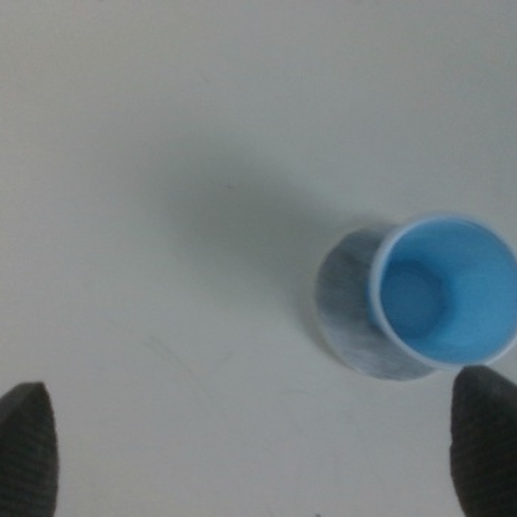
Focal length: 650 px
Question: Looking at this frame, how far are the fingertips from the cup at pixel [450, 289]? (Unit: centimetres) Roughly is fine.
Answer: 25 cm.

